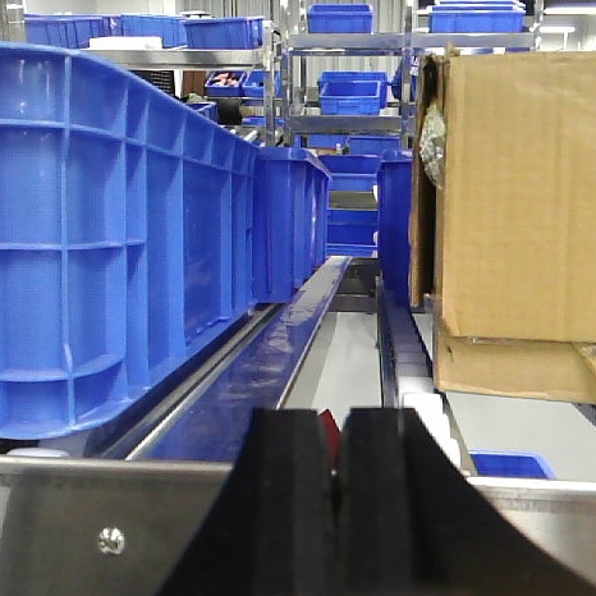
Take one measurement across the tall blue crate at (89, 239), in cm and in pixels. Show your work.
Real span ~ 15.7 cm
Opposite edges: (89, 56), (89, 427)
Span in the image = 427 - 56 = 371 px
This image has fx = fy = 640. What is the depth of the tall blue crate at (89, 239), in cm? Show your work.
Distance from the camera = focal length * real span / span in the image = 640 * 15.7 / 371 = 27.1 cm
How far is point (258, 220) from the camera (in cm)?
66.9
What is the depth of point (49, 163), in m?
0.261
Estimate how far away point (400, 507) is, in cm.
8.7
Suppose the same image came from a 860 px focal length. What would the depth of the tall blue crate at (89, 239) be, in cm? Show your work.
Distance from the camera = focal length * real span / span in the image = 860 * 15.7 / 371 = 36.4 cm
